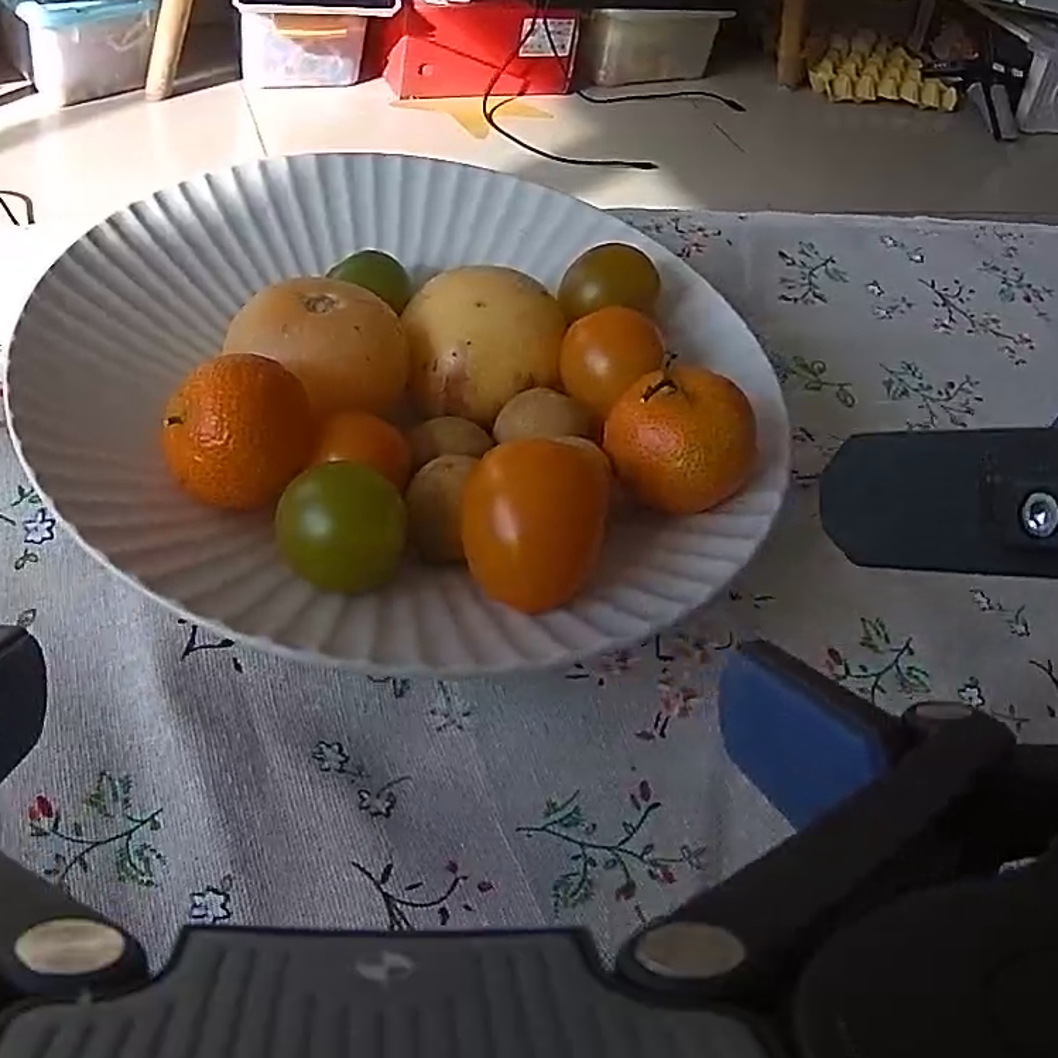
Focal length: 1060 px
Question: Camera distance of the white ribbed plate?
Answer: approximately 29.8 cm

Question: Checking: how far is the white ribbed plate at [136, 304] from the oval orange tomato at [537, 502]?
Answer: approximately 13.9 cm

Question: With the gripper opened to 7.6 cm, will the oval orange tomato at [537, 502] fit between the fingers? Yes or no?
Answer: yes

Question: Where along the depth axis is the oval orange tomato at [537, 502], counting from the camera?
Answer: approximately 22.0 cm

